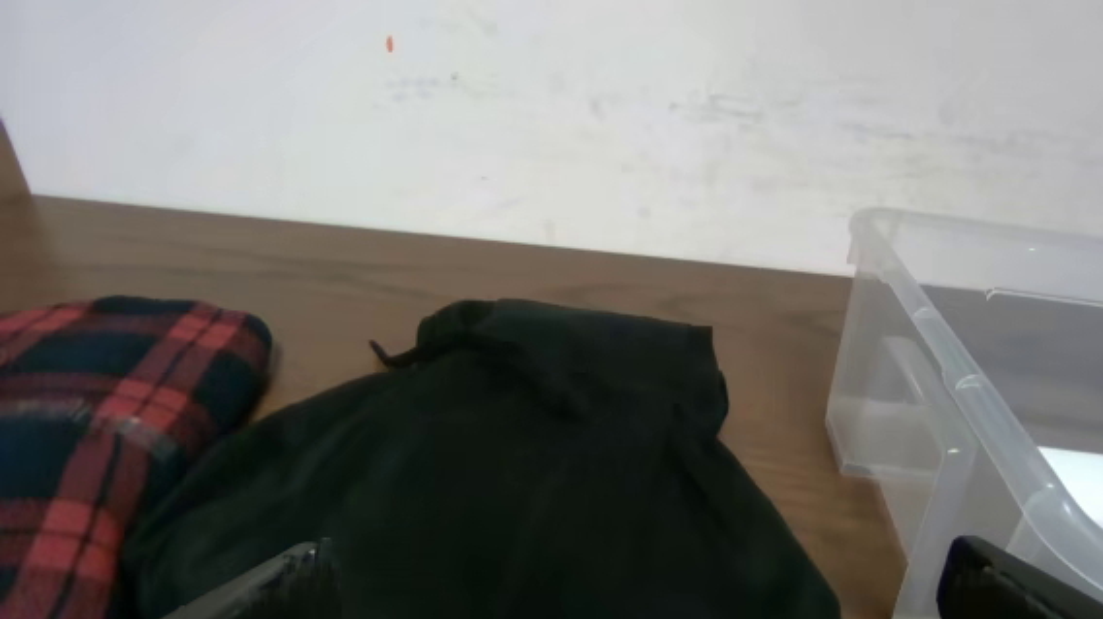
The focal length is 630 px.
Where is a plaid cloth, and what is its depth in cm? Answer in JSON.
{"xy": [131, 371], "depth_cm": 31.8}
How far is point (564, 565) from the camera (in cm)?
25.3
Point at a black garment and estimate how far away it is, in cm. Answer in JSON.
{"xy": [575, 563], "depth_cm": 25.4}
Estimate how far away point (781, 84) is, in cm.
54.6
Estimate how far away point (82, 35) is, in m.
0.548
